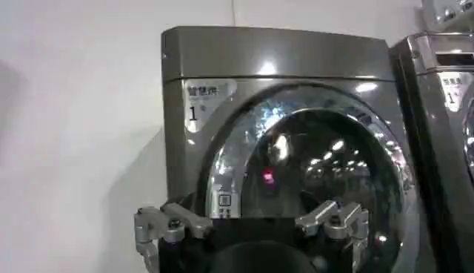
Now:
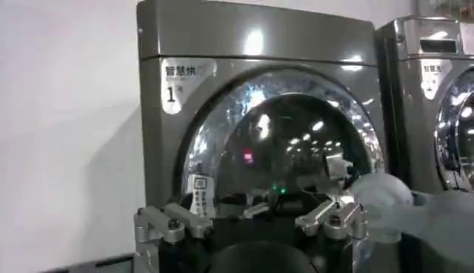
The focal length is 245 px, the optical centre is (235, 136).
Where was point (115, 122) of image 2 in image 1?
[134, 150]
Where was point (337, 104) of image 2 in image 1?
[358, 120]
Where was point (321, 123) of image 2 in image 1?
[341, 142]
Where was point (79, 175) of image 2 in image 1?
[99, 203]
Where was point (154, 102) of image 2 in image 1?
[177, 121]
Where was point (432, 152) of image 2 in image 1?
[465, 166]
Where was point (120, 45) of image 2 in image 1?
[140, 77]
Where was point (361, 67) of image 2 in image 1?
[379, 83]
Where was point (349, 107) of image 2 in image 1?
[371, 123]
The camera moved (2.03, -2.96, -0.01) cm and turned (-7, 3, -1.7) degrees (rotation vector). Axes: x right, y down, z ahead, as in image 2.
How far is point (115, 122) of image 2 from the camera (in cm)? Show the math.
Same point in image 1: (134, 150)
Lens distortion: small
Corrected for the turn = (134, 150) rotated by (7, -3, 1.7) degrees = (119, 117)
Parallax in y = 117 - 122 = -5 px, too small to triangulate
Depth by eye ≈ 120.3 cm
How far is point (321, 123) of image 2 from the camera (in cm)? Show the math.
Same point in image 1: (341, 142)
Lens distortion: small
Corrected for the turn = (341, 142) rotated by (7, -3, 1.7) degrees = (327, 115)
Parallax in y = 115 - 123 = -8 px, too small to triangulate
Depth by eye ≈ 65.4 cm
